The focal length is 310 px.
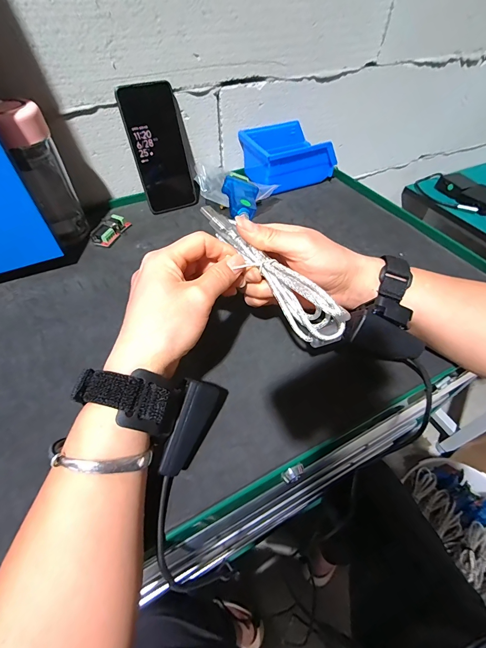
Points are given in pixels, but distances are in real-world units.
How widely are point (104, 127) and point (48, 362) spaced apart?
1.100 ft

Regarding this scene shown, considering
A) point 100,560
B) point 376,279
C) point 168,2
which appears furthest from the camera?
point 168,2

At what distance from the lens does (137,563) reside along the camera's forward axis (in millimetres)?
181

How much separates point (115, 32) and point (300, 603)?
1.258 m

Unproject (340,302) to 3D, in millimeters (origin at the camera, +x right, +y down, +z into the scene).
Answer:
(92, -20, 288)

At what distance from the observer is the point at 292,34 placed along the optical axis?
46.1 centimetres

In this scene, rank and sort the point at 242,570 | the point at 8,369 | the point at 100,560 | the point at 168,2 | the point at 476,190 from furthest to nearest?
the point at 242,570, the point at 476,190, the point at 168,2, the point at 8,369, the point at 100,560

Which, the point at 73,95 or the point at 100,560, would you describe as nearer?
the point at 100,560

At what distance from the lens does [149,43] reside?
391 mm

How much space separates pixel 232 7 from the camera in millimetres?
405

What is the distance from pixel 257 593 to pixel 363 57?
4.203 ft

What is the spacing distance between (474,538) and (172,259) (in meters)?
0.897

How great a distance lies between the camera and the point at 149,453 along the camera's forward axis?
208 mm

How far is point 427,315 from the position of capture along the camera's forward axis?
27.4 centimetres

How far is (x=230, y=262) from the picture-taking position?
0.245 meters

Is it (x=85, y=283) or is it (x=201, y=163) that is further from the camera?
(x=201, y=163)

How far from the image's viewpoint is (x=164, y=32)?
15.39 inches

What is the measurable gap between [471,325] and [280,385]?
17.3 centimetres

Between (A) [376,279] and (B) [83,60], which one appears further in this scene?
(B) [83,60]

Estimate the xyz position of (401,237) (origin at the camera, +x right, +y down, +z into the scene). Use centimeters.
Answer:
(22.8, -12.5, 44.2)

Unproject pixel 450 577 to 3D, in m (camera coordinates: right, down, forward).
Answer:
(0.328, 0.400, 0.485)

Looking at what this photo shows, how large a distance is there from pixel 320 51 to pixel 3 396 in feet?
2.111

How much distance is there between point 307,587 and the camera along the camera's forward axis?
0.853 meters
